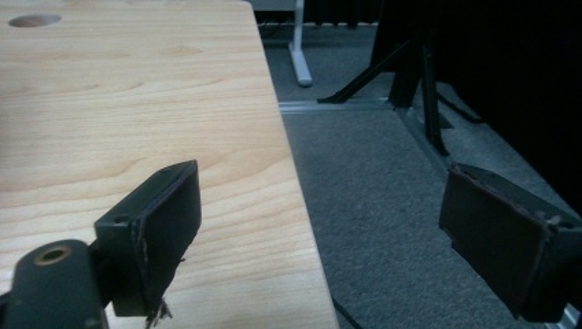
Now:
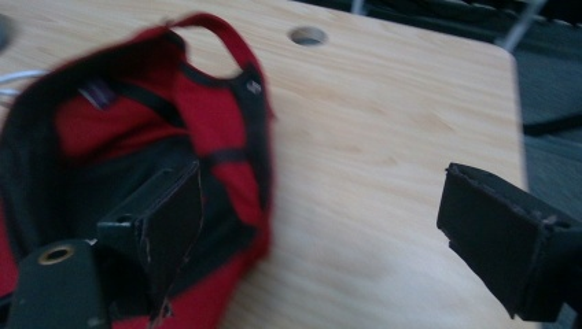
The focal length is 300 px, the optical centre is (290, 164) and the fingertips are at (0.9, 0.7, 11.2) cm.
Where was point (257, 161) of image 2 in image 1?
out of view
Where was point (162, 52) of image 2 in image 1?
out of view
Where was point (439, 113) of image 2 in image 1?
[188, 44]
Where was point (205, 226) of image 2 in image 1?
out of view
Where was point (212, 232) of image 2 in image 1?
out of view
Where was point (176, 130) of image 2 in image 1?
out of view
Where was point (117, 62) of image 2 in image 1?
out of view
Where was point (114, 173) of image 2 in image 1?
out of view
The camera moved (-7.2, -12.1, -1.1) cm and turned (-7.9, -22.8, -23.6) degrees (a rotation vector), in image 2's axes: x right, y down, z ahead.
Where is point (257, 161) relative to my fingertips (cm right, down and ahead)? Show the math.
In image 1: out of view, so can't triangulate
Estimated depth ≈ 21.1 cm
Right of the camera = (x - centre x) * depth / focal length = (257 - 290) * 21.1 / 300 = -2.3 cm
Down from the camera = (y - centre y) * depth / focal length = (161 - 164) * 21.1 / 300 = -0.2 cm
From the fingertips = (right, down, depth) - fingertips = (-2.3, -0.2, 21.1) - (0.9, 0.7, 11.2) = (-3.2, -0.9, 9.9) cm
Between the fingers? no
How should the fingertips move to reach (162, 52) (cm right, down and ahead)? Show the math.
In image 1: out of view, so can't triangulate
Estimated depth ≈ 23.5 cm
Right of the camera = (x - centre x) * depth / focal length = (162 - 290) * 23.5 / 300 = -10.0 cm
Down from the camera = (y - centre y) * depth / focal length = (52 - 164) * 23.5 / 300 = -8.8 cm
From the fingertips = (right, down, depth) - fingertips = (-10.0, -8.8, 23.5) - (0.9, 0.7, 11.2) = (-10.9, -9.5, 12.3) cm
Between the fingers? no
